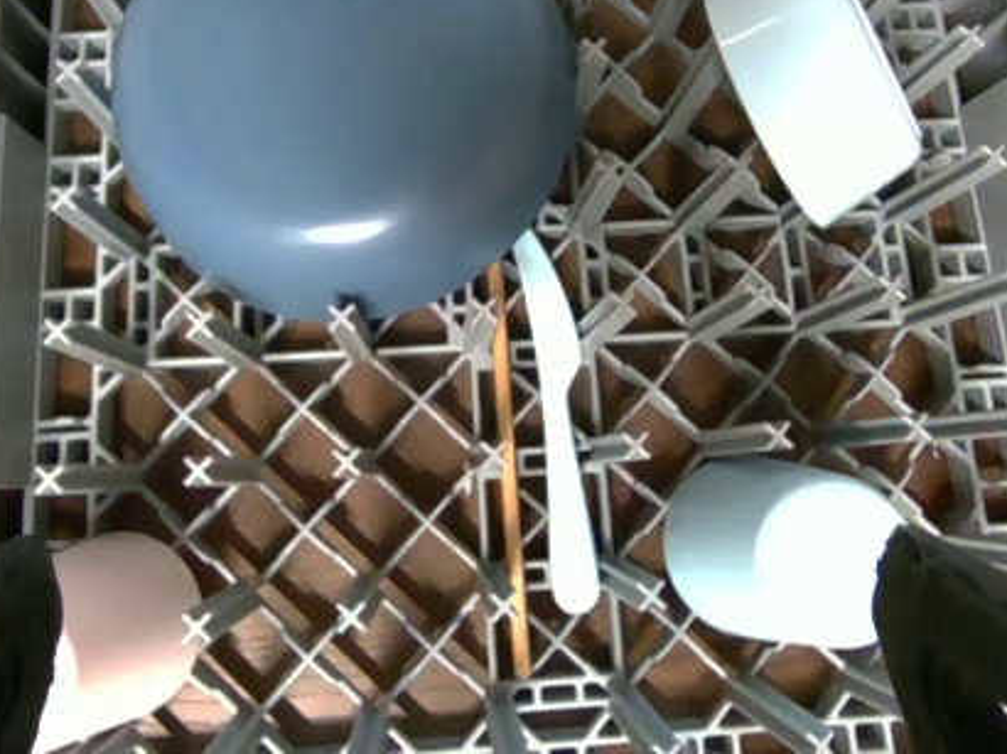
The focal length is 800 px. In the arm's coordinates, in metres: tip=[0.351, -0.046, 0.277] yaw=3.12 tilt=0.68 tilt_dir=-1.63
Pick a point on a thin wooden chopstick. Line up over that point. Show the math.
Thin wooden chopstick: pixel (507, 521)
Going straight down, the gripper lands at: (452, 537)
Offset right in the picture ≈ 0.024 m
Offset up in the picture ≈ 0.008 m
Picture right, in the arm's axes = (cos(yaw), sin(yaw)) = (cos(3.12), sin(3.12)) = (-1.000, 0.022)
Picture up, in the arm's axes = (-sin(yaw), cos(yaw)) = (-0.022, -1.000)
Move = offset right × picture right + offset up × picture up = 0.024 × (-1.000, 0.022) + 0.008 × (-0.022, -1.000) = (-0.024, -0.007) m
New position = tip + move = (0.351, -0.046) + (-0.024, -0.007) = (0.327, -0.053) m
Length of the move = √((-0.024)² + (-0.007)²) = 0.025 m
Lined up before the move (within 0.02 m)? 0.025 ≥ 0.02, so no
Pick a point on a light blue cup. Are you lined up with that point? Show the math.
Light blue cup: pixel (779, 553)
Going straight down, the gripper lands at: (452, 537)
Offset right in the picture ≈ 0.110 m
Offset up in the picture ≈ -0.002 m
Picture right, in the arm's axes = (cos(yaw), sin(yaw)) = (cos(3.12), sin(3.12)) = (-1.000, 0.022)
Picture up, in the arm's axes = (-sin(yaw), cos(yaw)) = (-0.022, -1.000)
Move = offset right × picture right + offset up × picture up = 0.110 × (-1.000, 0.022) + (-0.002) × (-0.022, -1.000) = (-0.110, 0.004) m
New position = tip + move = (0.351, -0.046) + (-0.110, 0.004) = (0.241, -0.042) m
Length of the move = √((-0.110)² + 0.004²) = 0.110 m
Lined up (within 0.02 m)? 0.110 ≥ 0.02, so no
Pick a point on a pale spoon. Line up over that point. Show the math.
Pale spoon: pixel (556, 448)
Going straight down, the gripper lands at: (452, 537)
Offset right in the picture ≈ 0.045 m
Offset up in the picture ≈ 0.039 m
Picture right, in the arm's axes = (cos(yaw), sin(yaw)) = (cos(3.12), sin(3.12)) = (-1.000, 0.022)
Picture up, in the arm's axes = (-sin(yaw), cos(yaw)) = (-0.022, -1.000)
Move = offset right × picture right + offset up × picture up = 0.045 × (-1.000, 0.022) + 0.039 × (-0.022, -1.000) = (-0.046, -0.038) m
New position = tip + move = (0.351, -0.046) + (-0.046, -0.038) = (0.305, -0.084) m
Length of the move = √((-0.046)² + (-0.038)²) = 0.060 m
Lined up before the move (within 0.02 m)? 0.060 ≥ 0.02, so no
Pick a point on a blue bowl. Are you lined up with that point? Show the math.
Blue bowl: pixel (345, 92)
Going straight down, the gripper lands at: (452, 537)
Offset right in the picture ≈ -0.044 m
Offset up in the picture ≈ 0.163 m
Picture right, in the arm's axes = (cos(yaw), sin(yaw)) = (cos(3.12), sin(3.12)) = (-1.000, 0.022)
Picture up, in the arm's axes = (-sin(yaw), cos(yaw)) = (-0.022, -1.000)
Move = offset right × picture right + offset up × picture up = -0.044 × (-1.000, 0.022) + 0.163 × (-0.022, -1.000) = (0.040, -0.164) m
New position = tip + move = (0.351, -0.046) + (0.040, -0.164) = (0.391, -0.210) m
Length of the move = √(0.040² + (-0.164)²) = 0.169 m
Lined up (within 0.02 m)? 0.169 ≥ 0.02, so no
